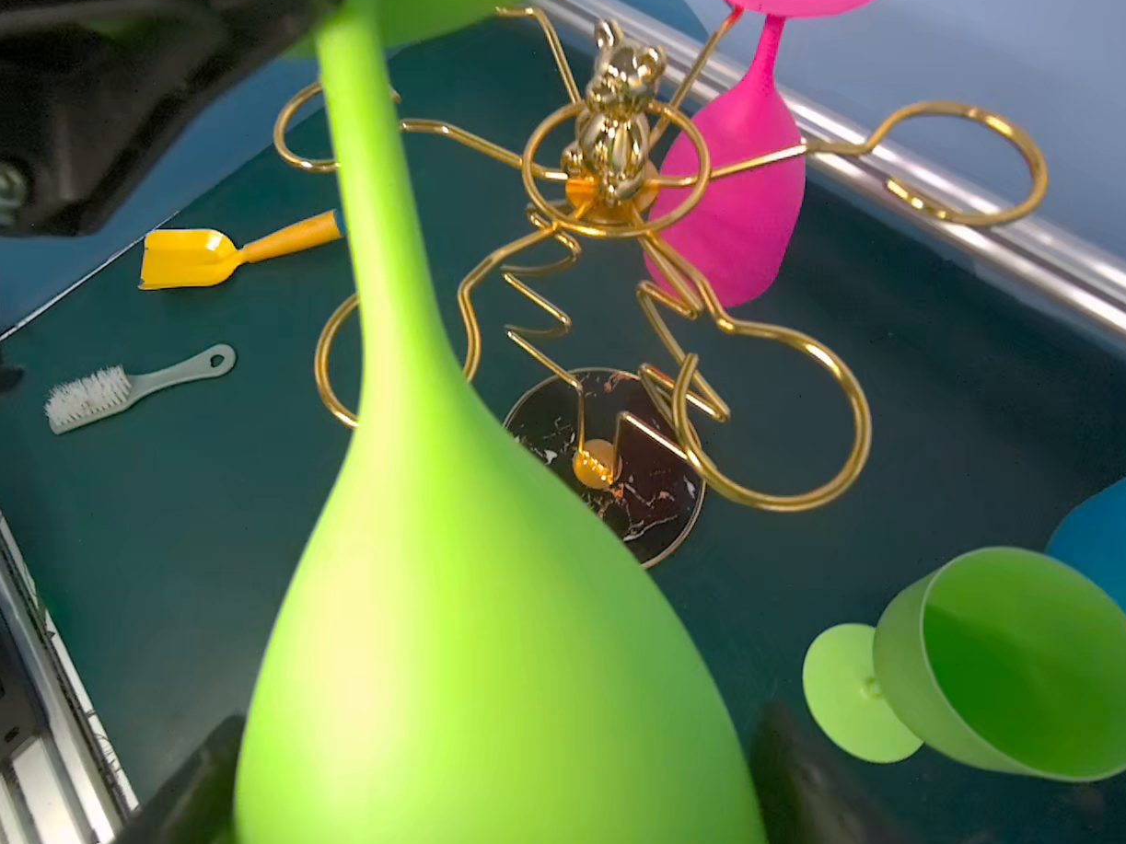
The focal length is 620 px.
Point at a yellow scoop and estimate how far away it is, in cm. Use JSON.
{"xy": [192, 257], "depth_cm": 61.2}
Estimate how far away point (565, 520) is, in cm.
7.6
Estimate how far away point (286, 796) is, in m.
0.068
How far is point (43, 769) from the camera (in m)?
0.433
